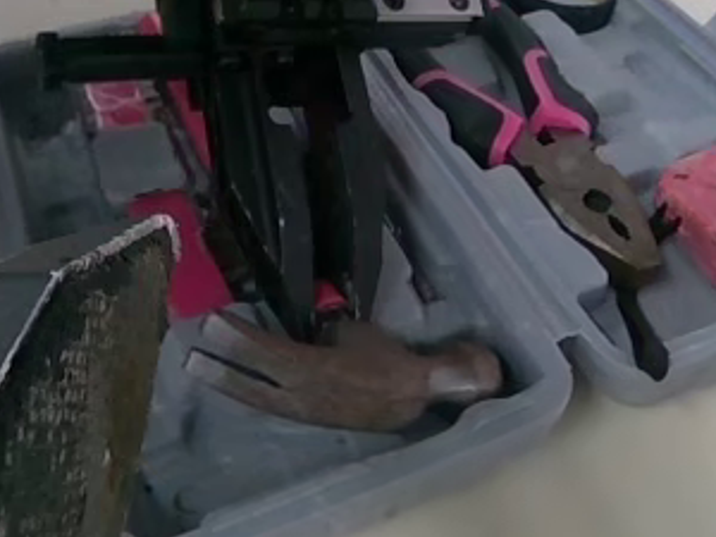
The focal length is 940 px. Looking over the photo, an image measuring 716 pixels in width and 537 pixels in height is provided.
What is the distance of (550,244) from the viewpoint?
259mm

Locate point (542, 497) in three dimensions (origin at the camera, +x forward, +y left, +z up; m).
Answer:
(0.225, -0.044, -0.054)

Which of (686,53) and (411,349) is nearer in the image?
(411,349)

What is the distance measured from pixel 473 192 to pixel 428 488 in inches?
3.57

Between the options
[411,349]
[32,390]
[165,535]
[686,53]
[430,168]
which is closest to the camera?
[32,390]

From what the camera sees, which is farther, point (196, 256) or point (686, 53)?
point (686, 53)

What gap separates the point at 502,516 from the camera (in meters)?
0.222

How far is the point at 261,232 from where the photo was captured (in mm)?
231

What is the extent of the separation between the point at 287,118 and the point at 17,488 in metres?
0.194

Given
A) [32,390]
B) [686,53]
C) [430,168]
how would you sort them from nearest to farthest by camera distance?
[32,390]
[430,168]
[686,53]

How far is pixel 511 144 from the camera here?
28.5 centimetres

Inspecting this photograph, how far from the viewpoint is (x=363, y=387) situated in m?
0.227

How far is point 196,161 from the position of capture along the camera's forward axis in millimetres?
277

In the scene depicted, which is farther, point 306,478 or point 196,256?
point 196,256

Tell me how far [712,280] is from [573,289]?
4.3 centimetres

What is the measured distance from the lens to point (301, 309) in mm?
230

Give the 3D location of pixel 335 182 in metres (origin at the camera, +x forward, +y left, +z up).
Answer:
(0.245, 0.006, 0.023)

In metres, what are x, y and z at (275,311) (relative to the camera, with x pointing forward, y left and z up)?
(0.239, 0.021, -0.010)

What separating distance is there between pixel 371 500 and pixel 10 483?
0.503 ft

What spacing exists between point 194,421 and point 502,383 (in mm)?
76

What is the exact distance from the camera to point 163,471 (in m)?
0.221

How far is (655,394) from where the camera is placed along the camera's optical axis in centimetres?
23.3

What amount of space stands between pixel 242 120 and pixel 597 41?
0.161m
